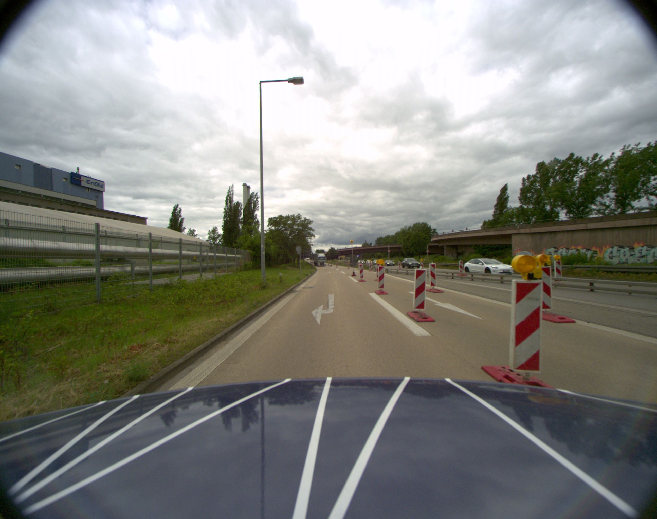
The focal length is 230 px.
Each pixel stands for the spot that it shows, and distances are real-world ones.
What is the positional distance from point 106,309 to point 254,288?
570 cm

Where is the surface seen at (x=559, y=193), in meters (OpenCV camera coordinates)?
(40.46, -12.13, 40.71)

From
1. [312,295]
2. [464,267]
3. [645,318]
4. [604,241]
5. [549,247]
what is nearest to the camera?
[645,318]

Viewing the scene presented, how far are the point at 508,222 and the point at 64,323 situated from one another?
75.1m

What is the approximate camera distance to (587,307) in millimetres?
7270

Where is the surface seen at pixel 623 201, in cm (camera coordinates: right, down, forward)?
(4698, -967, 3686)

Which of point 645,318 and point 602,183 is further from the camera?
point 602,183

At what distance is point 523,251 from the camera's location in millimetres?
34276

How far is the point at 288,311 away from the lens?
793cm

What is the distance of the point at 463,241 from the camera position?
54773 millimetres

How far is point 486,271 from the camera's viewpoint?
63.1 feet

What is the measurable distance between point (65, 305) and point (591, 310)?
51.1ft

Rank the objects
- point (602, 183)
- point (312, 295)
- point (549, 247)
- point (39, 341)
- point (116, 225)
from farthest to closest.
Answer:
1. point (602, 183)
2. point (116, 225)
3. point (549, 247)
4. point (312, 295)
5. point (39, 341)

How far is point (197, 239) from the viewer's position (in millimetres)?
46572

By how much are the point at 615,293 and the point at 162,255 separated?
735 inches

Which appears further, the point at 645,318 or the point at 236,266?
the point at 236,266

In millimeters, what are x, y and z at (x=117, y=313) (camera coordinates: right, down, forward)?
(-6157, 1486, 6683)

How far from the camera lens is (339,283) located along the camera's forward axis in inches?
647

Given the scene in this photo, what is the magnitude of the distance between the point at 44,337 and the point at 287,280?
1412 cm

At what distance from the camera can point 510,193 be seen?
211 feet

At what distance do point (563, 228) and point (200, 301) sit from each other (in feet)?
128

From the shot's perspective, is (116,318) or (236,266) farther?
(236,266)

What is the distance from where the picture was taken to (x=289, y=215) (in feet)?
152
